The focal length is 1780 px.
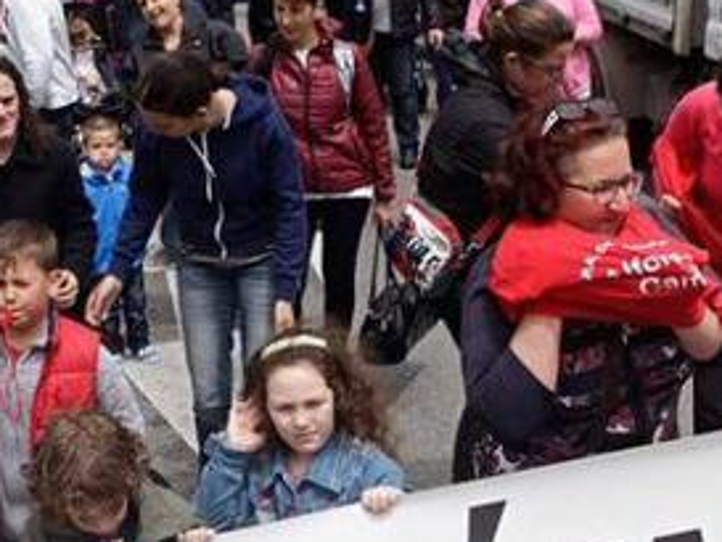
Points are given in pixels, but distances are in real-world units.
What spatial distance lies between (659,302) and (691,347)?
23 cm

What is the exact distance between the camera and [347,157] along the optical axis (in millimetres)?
6565

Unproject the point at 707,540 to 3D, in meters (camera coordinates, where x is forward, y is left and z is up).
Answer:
(3.90, -0.72, -0.56)

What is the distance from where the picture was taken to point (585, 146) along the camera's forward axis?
12.1 feet

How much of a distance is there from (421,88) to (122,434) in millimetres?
8899

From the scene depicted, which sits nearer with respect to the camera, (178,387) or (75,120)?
(178,387)

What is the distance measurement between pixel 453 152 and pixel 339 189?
1.28m

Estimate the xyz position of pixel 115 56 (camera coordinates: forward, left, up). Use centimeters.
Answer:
(1289, 179, 157)

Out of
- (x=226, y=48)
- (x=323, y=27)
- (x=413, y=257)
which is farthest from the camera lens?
(x=226, y=48)

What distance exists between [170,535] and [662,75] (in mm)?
6475

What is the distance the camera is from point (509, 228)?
387 centimetres

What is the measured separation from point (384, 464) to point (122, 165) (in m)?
3.40

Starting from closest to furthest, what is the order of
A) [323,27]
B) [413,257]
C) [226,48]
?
1. [413,257]
2. [323,27]
3. [226,48]

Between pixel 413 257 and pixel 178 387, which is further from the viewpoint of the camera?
pixel 178 387

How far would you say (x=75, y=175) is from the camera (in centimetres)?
581

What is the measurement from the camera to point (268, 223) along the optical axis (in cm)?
582

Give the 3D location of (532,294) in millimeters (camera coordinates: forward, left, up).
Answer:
(3678, -342, -46)

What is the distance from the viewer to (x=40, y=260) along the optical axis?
15.5 ft

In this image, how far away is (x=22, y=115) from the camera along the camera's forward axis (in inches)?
226

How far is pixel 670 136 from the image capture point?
5.54 meters

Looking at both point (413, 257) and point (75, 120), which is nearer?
point (413, 257)

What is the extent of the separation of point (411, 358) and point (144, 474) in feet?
12.4

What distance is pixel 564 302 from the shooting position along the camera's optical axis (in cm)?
369
